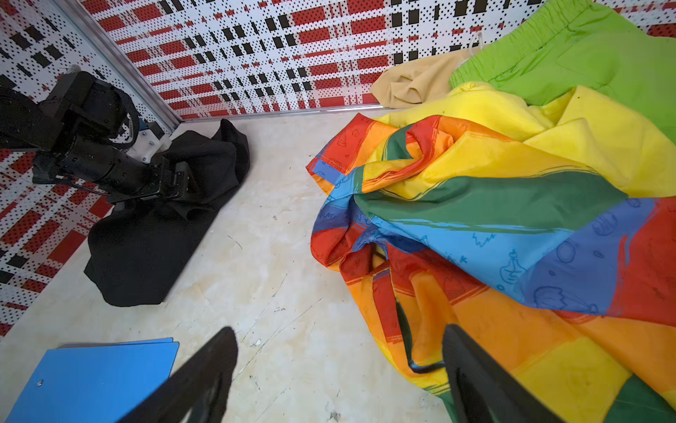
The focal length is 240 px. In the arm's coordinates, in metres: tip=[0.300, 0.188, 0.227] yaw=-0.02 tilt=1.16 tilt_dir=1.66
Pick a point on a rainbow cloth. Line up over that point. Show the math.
Rainbow cloth: pixel (475, 228)
Spot straight below the gripper: (384, 384)
Error right in the picture ≈ 0.091 m
Error up in the picture ≈ 0.081 m
Picture right, in the arm's axes = (cos(yaw), sin(yaw)) = (cos(-0.02), sin(-0.02)) = (1.000, -0.020)
Picture up, in the arm's axes = (-sin(yaw), cos(yaw)) = (0.020, 1.000)
Move = error right * picture right + error up * picture up = 0.091 * (1.000, -0.020) + 0.081 * (0.020, 1.000) = (0.093, 0.079) m
Target = tip + move = (0.300, 0.188) + (0.093, 0.079) = (0.393, 0.267) m
Distance to move = sqrt(0.093^2 + 0.079^2) = 0.122 m
Lined up before the move (within 0.02 m)? 0.122 >= 0.02, so no
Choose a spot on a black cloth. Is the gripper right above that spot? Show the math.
Black cloth: pixel (144, 241)
Spot straight below the gripper: (384, 384)
Error right in the picture ≈ -0.370 m
Error up in the picture ≈ 0.185 m
Picture right, in the arm's axes = (cos(yaw), sin(yaw)) = (cos(-0.02), sin(-0.02)) = (1.000, -0.020)
Picture up, in the arm's axes = (-sin(yaw), cos(yaw)) = (0.020, 1.000)
Move = error right * picture right + error up * picture up = -0.370 * (1.000, -0.020) + 0.185 * (0.020, 1.000) = (-0.366, 0.192) m
Target = tip + move = (0.300, 0.188) + (-0.366, 0.192) = (-0.066, 0.380) m
Distance to move = sqrt((-0.366)^2 + 0.192^2) = 0.413 m
Lined up (within 0.02 m)? 0.413 >= 0.02, so no
